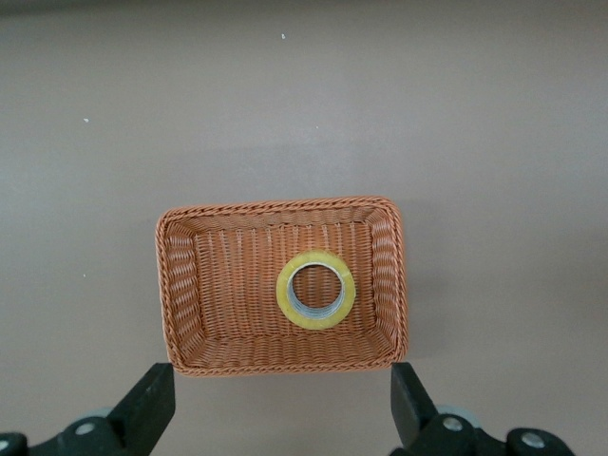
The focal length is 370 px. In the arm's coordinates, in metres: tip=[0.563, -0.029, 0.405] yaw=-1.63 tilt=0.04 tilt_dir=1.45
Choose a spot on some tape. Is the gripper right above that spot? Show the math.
Tape: pixel (302, 315)
Spot straight below the gripper: (309, 254)
Gap right in the picture ≈ -0.011 m
Gap up in the picture ≈ -0.087 m
Picture right, in the arm's axes = (cos(yaw), sin(yaw)) = (cos(-1.63), sin(-1.63)) = (-0.059, -0.998)
Picture up, in the arm's axes = (-sin(yaw), cos(yaw)) = (0.998, -0.059)
Move = gap right * picture right + gap up * picture up = -0.011 * (-0.059, -0.998) + (-0.087) * (0.998, -0.059) = (-0.086, 0.016) m
Goal = tip + move = (0.563, -0.029) + (-0.086, 0.016) = (0.477, -0.013) m
Distance to move = sqrt((-0.086)^2 + 0.016^2) = 0.087 m
Lined up (within 0.02 m)? 0.087 >= 0.02, so no
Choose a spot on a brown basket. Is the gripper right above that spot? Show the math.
Brown basket: pixel (222, 254)
Spot straight below the gripper: (309, 254)
Gap right in the picture ≈ -0.135 m
Gap up in the picture ≈ -0.003 m
Picture right, in the arm's axes = (cos(yaw), sin(yaw)) = (cos(-1.63), sin(-1.63)) = (-0.059, -0.998)
Picture up, in the arm's axes = (-sin(yaw), cos(yaw)) = (0.998, -0.059)
Move = gap right * picture right + gap up * picture up = -0.135 * (-0.059, -0.998) + (-0.003) * (0.998, -0.059) = (0.005, 0.135) m
Goal = tip + move = (0.563, -0.029) + (0.005, 0.135) = (0.568, 0.106) m
Distance to move = sqrt(0.005^2 + 0.135^2) = 0.135 m
Lined up (within 0.02 m)? 0.135 >= 0.02, so no
